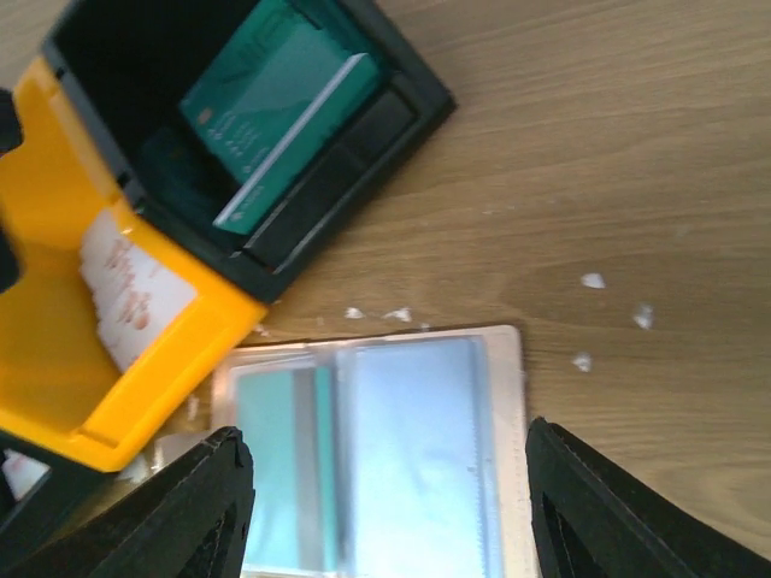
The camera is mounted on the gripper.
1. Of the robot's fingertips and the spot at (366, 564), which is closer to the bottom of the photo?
the spot at (366, 564)
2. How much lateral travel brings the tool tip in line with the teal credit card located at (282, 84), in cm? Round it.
6 cm left
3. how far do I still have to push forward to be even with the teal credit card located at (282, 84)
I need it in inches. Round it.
8 in
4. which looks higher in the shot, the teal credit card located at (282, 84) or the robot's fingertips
the teal credit card located at (282, 84)
